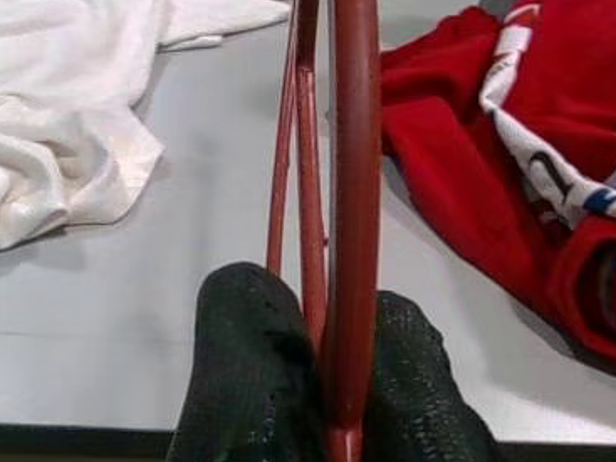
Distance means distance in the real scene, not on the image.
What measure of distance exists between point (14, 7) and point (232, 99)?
15.1 centimetres

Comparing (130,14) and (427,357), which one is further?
(130,14)

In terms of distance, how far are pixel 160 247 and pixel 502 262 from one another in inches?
6.19

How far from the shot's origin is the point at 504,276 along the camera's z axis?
32.1 centimetres

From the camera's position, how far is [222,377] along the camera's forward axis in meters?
0.07

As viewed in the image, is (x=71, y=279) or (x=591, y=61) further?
(x=591, y=61)

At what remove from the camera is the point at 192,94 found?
1.429 ft

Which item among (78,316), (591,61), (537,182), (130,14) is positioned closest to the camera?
(78,316)

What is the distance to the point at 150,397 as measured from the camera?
9.21 inches

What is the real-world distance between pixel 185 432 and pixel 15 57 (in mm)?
391

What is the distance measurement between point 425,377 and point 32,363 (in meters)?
0.20

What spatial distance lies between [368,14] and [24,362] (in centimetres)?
21.4

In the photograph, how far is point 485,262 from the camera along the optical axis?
1.076 feet

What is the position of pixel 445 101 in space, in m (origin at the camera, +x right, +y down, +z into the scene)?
(0.081, -0.077, 0.420)

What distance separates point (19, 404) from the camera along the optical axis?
22.0cm

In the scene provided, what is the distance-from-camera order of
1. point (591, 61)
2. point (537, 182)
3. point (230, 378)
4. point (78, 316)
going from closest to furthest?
point (230, 378) < point (78, 316) < point (537, 182) < point (591, 61)

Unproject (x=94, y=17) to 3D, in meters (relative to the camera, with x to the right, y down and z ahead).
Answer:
(-0.145, -0.144, 0.456)

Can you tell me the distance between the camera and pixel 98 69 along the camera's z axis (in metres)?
0.42

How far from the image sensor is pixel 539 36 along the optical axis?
16.01 inches

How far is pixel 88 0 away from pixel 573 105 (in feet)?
1.06

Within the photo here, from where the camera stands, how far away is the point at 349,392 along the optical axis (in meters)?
0.07

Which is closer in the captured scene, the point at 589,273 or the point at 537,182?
the point at 589,273

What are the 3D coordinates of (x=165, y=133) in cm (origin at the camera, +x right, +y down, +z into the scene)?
(-8.3, -5.6, 39.0)
